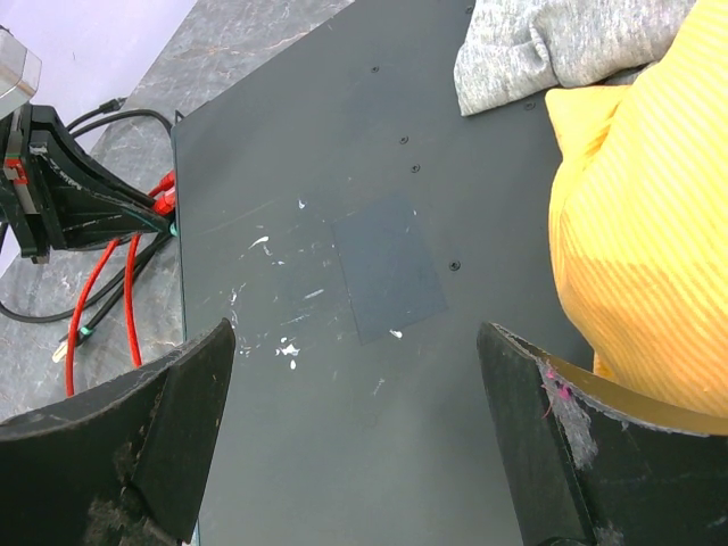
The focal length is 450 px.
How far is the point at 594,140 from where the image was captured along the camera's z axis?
0.172 meters

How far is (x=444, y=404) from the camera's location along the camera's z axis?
0.683 feet

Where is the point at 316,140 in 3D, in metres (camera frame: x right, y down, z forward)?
(-0.031, -0.092, 0.308)

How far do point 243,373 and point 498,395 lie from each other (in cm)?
17.8

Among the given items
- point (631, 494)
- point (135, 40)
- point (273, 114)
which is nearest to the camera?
point (631, 494)

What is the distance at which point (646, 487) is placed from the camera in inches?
2.48

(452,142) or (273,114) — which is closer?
(452,142)

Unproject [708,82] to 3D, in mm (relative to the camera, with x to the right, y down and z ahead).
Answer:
(85, -47, 109)

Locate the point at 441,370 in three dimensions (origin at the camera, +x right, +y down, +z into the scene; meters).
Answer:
(0.039, 0.046, 0.214)

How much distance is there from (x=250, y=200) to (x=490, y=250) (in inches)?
6.94

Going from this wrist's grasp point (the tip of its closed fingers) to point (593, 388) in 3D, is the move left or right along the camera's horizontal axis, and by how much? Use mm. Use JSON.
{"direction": "right", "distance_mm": 49}

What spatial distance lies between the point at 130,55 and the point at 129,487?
663mm

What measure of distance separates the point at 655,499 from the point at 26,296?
0.604m

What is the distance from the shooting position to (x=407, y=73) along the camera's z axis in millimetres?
290

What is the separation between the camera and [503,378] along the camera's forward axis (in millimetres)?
125

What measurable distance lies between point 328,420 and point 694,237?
0.182 m

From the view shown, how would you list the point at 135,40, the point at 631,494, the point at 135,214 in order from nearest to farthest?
the point at 631,494 < the point at 135,214 < the point at 135,40

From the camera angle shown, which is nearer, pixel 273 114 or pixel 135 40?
pixel 273 114

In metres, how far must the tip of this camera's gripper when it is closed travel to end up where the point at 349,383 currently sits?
0.093

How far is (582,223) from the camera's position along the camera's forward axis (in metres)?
0.128

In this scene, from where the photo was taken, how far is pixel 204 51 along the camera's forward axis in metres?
0.503

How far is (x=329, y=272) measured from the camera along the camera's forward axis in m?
0.265

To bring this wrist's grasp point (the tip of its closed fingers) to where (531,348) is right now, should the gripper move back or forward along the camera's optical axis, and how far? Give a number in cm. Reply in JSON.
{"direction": "back", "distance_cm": 3.0}

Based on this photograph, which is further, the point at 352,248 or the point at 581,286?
the point at 352,248

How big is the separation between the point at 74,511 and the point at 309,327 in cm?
19.1

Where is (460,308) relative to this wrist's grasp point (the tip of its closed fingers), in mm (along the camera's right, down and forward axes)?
(50, -3, 71)

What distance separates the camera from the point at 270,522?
22.7 centimetres
